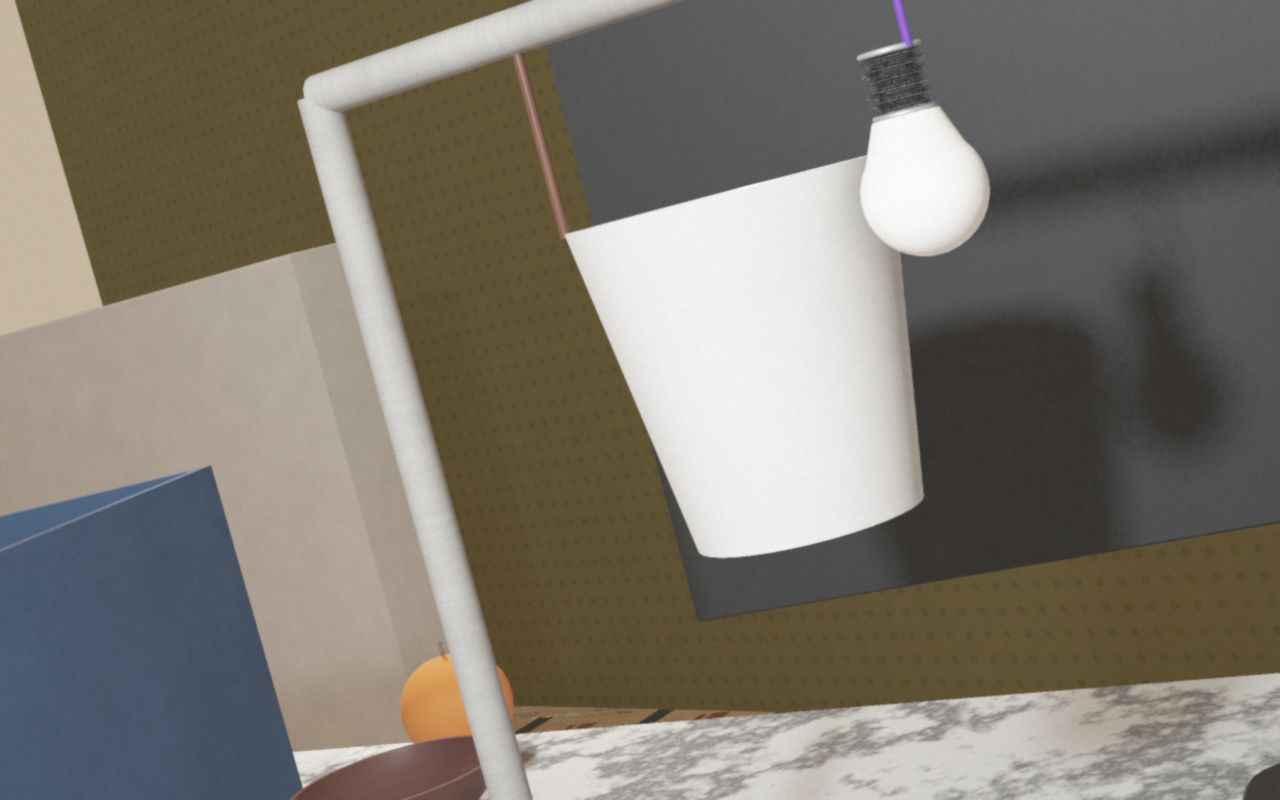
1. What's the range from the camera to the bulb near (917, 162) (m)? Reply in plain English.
Roughly 0.49 metres.
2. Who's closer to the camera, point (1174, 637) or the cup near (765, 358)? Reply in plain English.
That's the cup near (765, 358).
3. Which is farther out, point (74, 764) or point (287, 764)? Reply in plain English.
Point (287, 764) is farther.
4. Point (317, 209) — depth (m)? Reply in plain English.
It's about 4.96 metres away.
